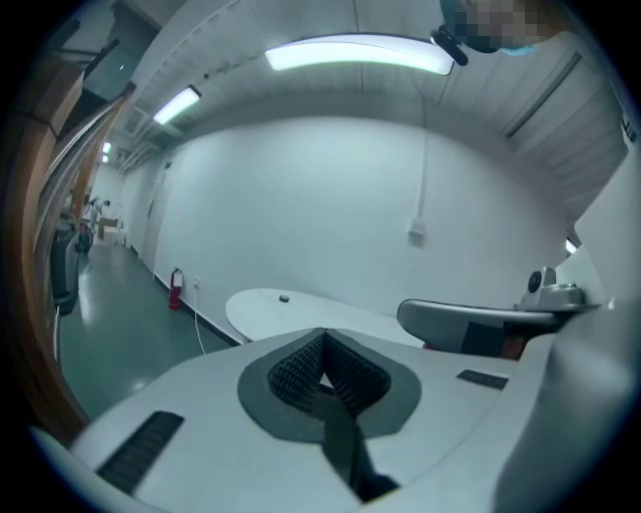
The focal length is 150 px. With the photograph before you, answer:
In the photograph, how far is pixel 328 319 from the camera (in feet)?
2.166

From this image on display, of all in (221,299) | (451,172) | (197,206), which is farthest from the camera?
(197,206)

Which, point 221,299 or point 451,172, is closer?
point 451,172

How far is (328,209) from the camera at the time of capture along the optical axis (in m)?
1.007

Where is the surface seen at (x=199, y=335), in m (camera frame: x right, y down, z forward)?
(-1.169, 0.754, 1.106)

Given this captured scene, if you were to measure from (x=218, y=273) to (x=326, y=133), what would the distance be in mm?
1520

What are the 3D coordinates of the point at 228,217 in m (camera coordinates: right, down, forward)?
(-0.845, -0.346, 1.213)

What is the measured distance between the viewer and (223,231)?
1219 millimetres

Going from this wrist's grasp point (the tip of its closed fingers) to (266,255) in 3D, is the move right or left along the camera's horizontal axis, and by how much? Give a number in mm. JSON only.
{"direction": "left", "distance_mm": 429}

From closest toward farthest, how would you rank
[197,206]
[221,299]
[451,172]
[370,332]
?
[370,332] → [451,172] → [221,299] → [197,206]

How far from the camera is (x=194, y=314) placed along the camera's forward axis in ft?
4.107

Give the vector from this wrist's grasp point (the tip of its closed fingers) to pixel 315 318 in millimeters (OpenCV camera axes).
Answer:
(-37, 219, 524)

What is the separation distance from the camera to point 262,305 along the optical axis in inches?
23.83

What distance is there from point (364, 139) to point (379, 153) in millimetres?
175

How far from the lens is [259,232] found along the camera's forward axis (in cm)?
112.6

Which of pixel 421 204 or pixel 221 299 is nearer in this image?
pixel 421 204

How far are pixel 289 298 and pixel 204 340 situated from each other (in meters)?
1.110

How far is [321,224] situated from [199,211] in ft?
4.492

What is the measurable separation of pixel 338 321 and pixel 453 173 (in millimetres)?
1262

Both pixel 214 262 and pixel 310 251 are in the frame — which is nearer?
pixel 310 251

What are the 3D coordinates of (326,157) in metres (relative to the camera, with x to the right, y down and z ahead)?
(0.026, -0.748, 1.026)

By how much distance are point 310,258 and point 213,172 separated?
1469 mm

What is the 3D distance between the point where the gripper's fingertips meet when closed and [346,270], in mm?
868

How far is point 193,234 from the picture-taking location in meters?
1.331

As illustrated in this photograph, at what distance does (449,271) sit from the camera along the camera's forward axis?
2.660 feet

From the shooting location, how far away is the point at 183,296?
4.389ft

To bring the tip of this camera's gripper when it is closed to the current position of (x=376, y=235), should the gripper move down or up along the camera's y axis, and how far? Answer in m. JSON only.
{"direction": "up", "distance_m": 0.183}
